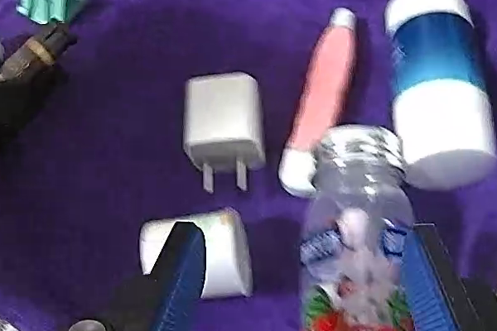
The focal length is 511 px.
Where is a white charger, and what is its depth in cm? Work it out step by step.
Location: (222, 123)
Opposite edges: (219, 74), (226, 173)
Span in pixels = √((226 - 219)² + (173 - 74)²) = 99 px
Real span ≈ 3.8 cm
Distance from the camera = focal length × real span / span in pixels = 511 × 3.8 / 99 = 19.6 cm
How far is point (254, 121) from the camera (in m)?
0.186
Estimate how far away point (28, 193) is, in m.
0.201
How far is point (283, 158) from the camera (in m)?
0.201
